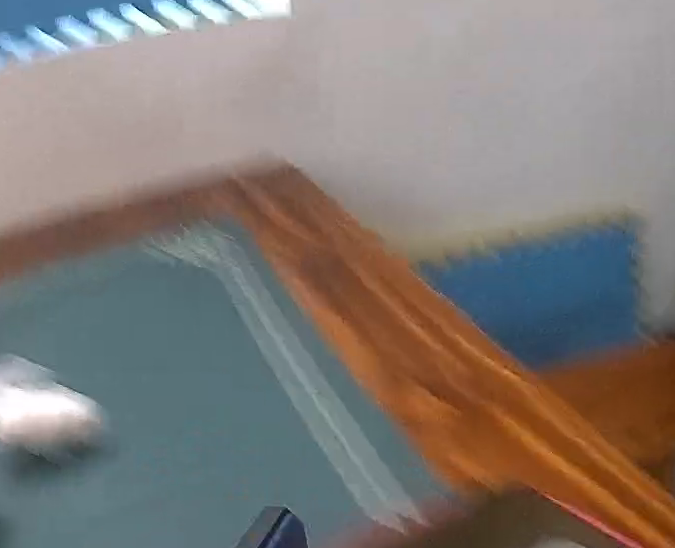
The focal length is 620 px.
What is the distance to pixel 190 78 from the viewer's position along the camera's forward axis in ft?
2.640

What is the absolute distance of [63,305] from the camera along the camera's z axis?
0.552m

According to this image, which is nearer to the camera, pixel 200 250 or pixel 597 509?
pixel 597 509

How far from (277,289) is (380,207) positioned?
0.483 metres

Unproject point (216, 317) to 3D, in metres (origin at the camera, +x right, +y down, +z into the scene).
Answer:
(-0.100, 0.033, 0.497)

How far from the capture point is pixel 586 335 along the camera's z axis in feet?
3.889

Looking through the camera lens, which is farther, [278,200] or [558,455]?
[278,200]

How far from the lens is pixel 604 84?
1023 mm

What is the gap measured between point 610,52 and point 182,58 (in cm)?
73.5

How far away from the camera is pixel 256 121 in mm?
859

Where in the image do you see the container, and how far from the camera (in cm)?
(419,538), 22.6 cm

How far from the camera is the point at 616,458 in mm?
314

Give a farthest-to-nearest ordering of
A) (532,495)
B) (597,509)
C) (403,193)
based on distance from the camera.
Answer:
(403,193) > (597,509) > (532,495)

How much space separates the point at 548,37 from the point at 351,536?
0.912 m

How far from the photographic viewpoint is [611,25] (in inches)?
38.30

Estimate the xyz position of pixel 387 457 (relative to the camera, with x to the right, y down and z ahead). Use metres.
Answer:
(0.026, 0.103, 0.336)

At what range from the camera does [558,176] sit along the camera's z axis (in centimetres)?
107.7

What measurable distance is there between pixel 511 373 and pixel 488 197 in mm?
690
